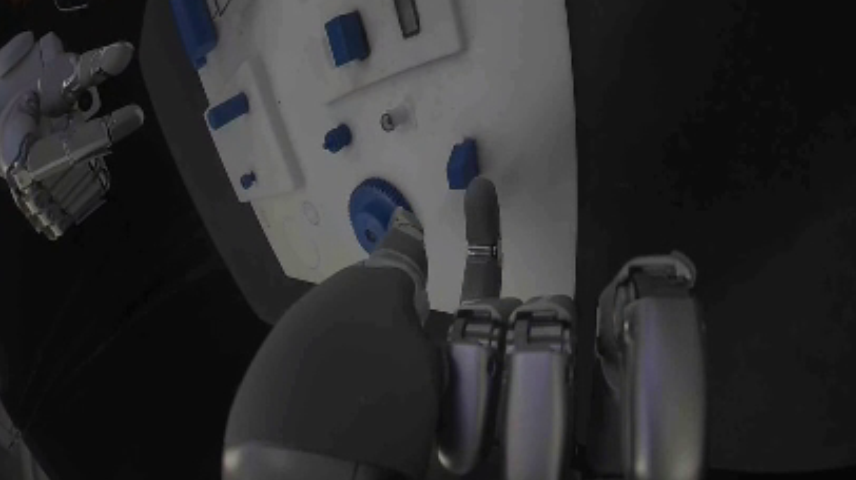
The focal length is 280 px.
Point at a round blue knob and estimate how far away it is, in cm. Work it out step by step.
Location: (374, 211)
Edges: (354, 230), (393, 186)
Size in the image = sqrt((393 - 354)**2 + (230 - 186)**2) = 59 px
True size ~ 4.3 cm
Depth = focal length * true size / size in the image = 280 * 4.3 / 59 = 20.4 cm
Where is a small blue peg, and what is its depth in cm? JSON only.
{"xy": [460, 156], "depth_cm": 14.9}
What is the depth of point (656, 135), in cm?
11.1
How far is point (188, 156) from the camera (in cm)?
41.1
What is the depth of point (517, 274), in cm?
19.3
